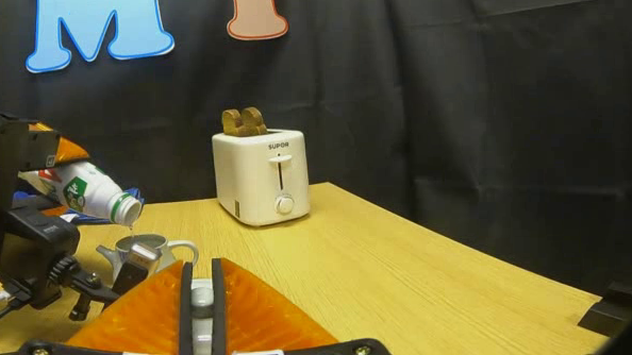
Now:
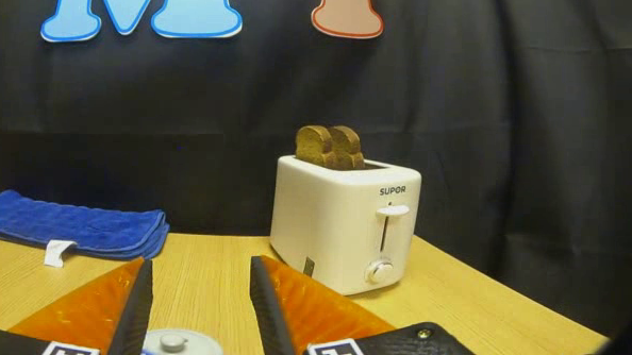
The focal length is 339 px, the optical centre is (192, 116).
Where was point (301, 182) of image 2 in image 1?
[224, 149]
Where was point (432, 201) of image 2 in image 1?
[347, 157]
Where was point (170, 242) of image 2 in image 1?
[145, 212]
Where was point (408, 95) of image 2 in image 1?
[314, 77]
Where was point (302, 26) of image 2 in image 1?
[223, 34]
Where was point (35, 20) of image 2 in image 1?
[19, 57]
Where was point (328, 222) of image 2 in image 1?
[240, 173]
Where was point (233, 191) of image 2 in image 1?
[187, 166]
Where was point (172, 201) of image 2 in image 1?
[144, 180]
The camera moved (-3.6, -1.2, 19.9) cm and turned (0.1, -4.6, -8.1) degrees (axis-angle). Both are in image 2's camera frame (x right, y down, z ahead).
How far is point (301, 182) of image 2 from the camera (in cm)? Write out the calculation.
Match in image 1: (224, 149)
Lens distortion: too large to triangulate
Depth by eye ≈ 38.8 cm
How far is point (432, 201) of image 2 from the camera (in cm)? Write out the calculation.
Match in image 1: (347, 157)
Lens distortion: too large to triangulate
Depth by eye ≈ 47.9 cm
